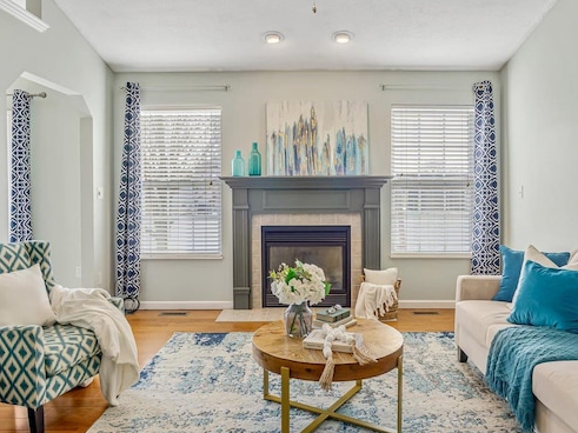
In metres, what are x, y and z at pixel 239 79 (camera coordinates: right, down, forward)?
(-0.53, -1.49, 5.42)

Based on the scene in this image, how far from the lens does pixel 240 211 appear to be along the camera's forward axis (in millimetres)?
5351

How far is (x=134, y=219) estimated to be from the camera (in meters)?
5.40

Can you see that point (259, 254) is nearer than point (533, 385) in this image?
No

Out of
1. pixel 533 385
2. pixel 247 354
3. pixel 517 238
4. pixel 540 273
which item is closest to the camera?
pixel 533 385

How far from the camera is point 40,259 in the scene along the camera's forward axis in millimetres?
3478

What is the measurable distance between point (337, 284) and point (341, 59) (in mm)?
2372

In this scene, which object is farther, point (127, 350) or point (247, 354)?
point (247, 354)

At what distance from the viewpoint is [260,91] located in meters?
5.41

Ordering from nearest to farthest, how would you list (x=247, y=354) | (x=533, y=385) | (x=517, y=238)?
(x=533, y=385) < (x=247, y=354) < (x=517, y=238)

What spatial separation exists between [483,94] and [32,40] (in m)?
4.23

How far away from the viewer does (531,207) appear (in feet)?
15.2

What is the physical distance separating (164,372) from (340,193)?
8.36 ft

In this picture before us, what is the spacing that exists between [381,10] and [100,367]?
11.4 ft

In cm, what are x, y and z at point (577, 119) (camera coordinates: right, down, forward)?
(221, -74, 375)

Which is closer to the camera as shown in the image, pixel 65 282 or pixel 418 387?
pixel 418 387

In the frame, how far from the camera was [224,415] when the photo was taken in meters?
2.96

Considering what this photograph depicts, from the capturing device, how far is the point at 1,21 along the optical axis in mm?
3534

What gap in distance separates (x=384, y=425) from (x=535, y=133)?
309cm

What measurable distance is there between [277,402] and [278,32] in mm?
3231

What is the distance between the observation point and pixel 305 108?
5339 mm

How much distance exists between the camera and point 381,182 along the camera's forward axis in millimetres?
5190

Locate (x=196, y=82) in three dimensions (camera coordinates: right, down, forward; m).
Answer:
(-1.01, -1.45, 5.45)
